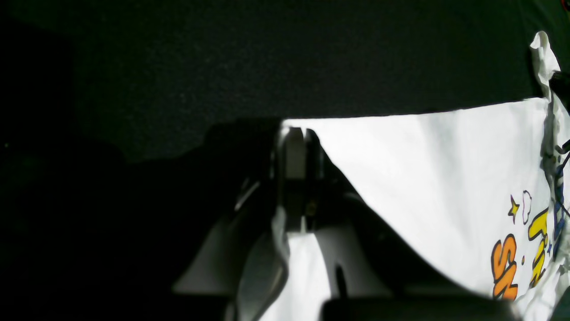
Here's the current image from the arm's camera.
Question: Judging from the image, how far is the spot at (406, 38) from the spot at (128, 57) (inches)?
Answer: About 6 inches

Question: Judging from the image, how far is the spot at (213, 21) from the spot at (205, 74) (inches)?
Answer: About 1 inch

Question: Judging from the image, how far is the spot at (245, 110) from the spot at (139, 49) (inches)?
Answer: About 2 inches

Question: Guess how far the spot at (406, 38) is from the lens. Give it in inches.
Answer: About 6 inches

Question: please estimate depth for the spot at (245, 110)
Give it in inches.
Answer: About 4 inches

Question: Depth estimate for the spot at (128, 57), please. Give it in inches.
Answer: About 4 inches

